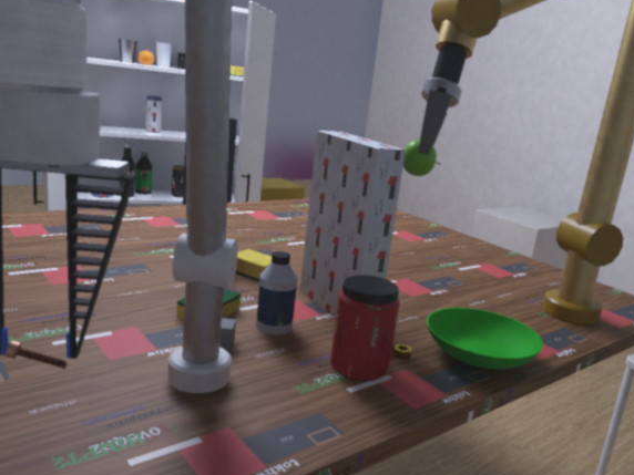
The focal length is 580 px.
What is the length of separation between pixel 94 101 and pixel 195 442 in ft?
1.501

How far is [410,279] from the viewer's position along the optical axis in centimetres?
126.5

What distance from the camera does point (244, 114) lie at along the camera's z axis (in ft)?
7.303

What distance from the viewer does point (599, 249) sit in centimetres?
107.0

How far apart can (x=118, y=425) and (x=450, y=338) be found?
0.546 m

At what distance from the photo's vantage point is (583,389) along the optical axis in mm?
2482

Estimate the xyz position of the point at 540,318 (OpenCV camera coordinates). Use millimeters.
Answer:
(447, 162, 1122)

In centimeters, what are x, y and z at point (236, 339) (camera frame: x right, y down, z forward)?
(-12.4, 15.9, 90.7)

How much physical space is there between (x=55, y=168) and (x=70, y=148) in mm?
18

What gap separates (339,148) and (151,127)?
1763 mm

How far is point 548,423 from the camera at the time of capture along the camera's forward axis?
7.184 feet

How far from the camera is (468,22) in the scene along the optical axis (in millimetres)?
941

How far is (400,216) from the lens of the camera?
1.850 m

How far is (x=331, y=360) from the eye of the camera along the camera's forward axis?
842 millimetres

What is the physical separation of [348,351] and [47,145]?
0.582 m

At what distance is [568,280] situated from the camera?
1123 mm

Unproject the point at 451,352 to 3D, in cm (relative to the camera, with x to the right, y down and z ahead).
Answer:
(20.8, 17.8, 87.5)
